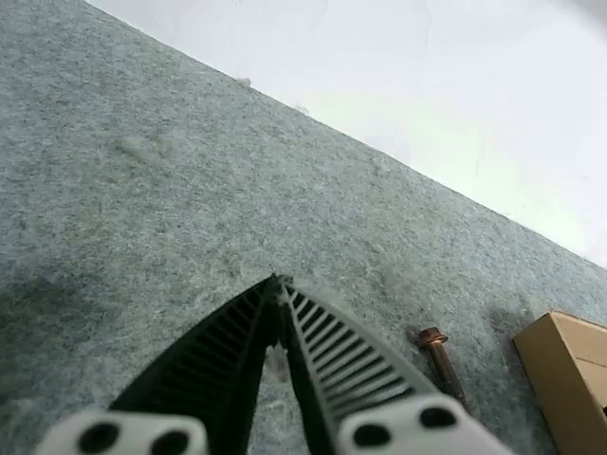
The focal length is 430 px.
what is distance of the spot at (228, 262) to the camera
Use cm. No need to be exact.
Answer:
roughly 26 cm
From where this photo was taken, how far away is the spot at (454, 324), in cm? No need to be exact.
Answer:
roughly 32 cm
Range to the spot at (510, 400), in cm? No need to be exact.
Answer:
roughly 29 cm
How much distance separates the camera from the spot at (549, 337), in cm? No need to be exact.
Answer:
roughly 31 cm
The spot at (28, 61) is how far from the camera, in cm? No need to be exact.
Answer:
roughly 29 cm
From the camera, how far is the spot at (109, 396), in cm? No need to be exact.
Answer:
roughly 18 cm
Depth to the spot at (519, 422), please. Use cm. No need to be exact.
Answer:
roughly 28 cm
